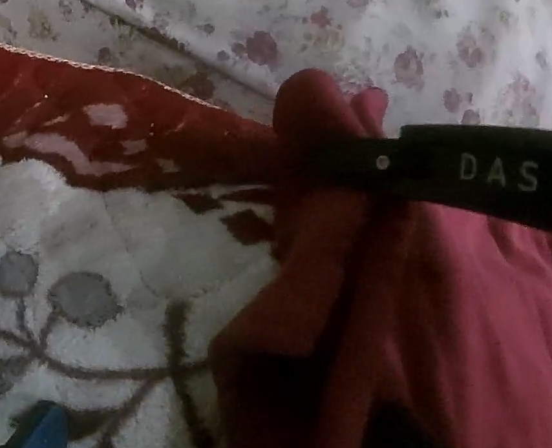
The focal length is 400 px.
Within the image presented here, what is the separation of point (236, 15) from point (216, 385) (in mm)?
247

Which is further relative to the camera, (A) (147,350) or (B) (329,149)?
(B) (329,149)

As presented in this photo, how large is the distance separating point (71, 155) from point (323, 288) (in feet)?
0.463

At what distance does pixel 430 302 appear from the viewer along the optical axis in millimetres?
147

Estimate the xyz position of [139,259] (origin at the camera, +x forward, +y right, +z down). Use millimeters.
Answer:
(155, -56, 14)

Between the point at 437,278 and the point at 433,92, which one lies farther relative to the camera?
the point at 433,92

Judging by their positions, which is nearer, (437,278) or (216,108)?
(437,278)

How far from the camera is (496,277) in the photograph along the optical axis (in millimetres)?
199

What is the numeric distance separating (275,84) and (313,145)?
138 millimetres

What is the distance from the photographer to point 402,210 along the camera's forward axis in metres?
0.139

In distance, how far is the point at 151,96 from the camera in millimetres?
258

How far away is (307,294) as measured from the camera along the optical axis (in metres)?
0.119

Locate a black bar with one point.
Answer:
(486, 170)

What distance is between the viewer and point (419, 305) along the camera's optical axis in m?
0.144

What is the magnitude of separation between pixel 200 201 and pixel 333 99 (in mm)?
81

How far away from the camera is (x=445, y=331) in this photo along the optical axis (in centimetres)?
14.1

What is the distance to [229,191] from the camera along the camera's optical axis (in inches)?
8.24

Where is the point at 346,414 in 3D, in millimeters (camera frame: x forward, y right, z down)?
(102, 21, 53)
